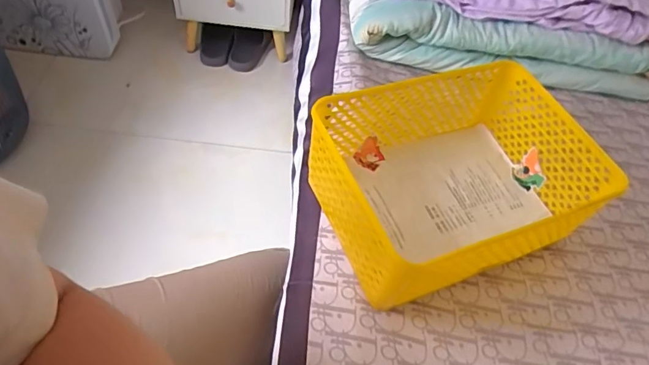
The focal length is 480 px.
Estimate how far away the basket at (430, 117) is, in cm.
53.5
